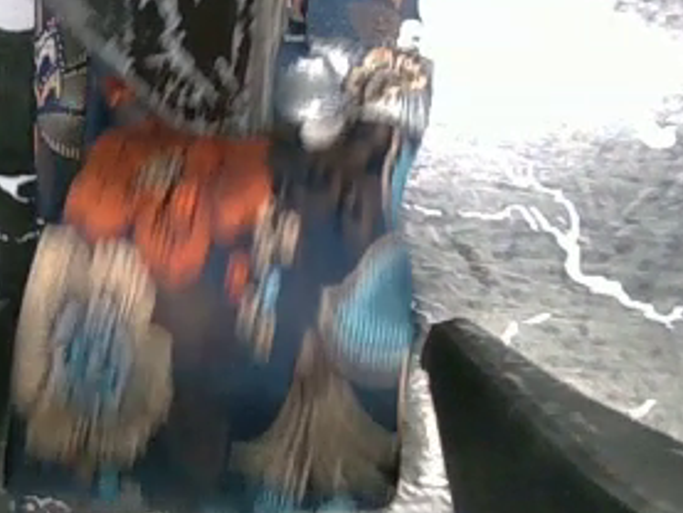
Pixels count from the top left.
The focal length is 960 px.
Is the spot at [75, 351] at less than 30 cm from the camera?
Answer: yes
What depth does the camera see the spot at [38, 445] at?
Answer: about 11.1 cm
Which is farther out, the small coil at pixel [210, 329] or the spot at [664, 415]?
Answer: the spot at [664, 415]
The spot at [117, 109] — depth?
Answer: about 12.6 cm
Measure the straight-line distance from the small coil at pixel [210, 329] to the spot at [117, 109].
Answer: about 3.4 cm
Tell me the distance from the viewpoint to the spot at [294, 38].
Answer: about 12.2 cm
How far into the scene is the spot at [516, 297], counting from the camera?
Answer: about 16.6 cm
